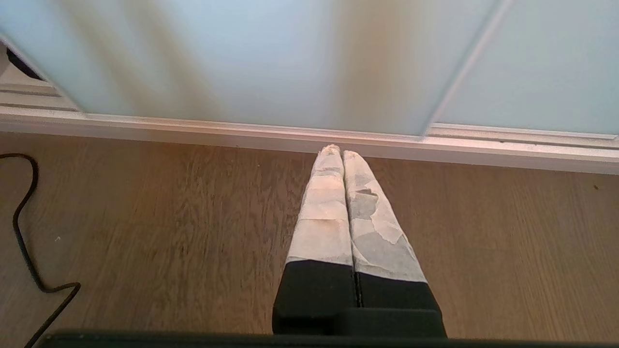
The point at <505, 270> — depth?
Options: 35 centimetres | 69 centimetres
69 centimetres
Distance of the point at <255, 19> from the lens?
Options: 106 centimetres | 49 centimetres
49 centimetres
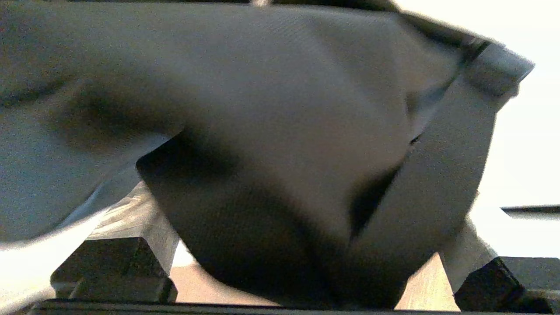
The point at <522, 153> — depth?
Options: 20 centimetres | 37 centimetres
37 centimetres
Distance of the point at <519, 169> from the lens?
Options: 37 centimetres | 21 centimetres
37 centimetres
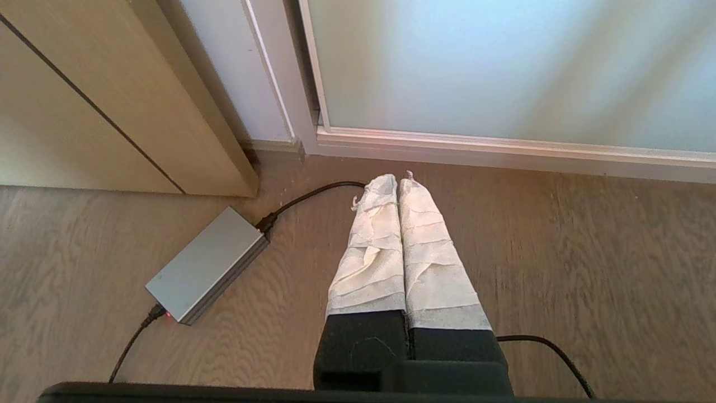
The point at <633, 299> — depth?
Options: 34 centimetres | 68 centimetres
68 centimetres
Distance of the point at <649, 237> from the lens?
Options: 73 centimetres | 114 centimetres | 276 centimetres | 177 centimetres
73 centimetres
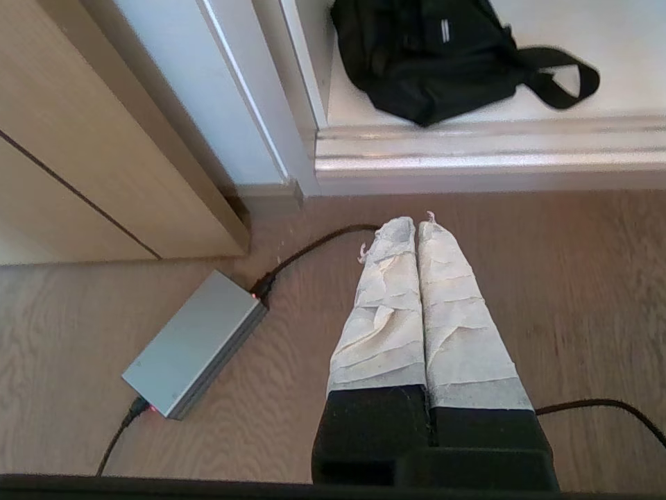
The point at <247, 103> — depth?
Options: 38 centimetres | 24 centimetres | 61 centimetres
61 centimetres
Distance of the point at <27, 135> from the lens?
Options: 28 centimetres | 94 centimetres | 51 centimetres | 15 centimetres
51 centimetres
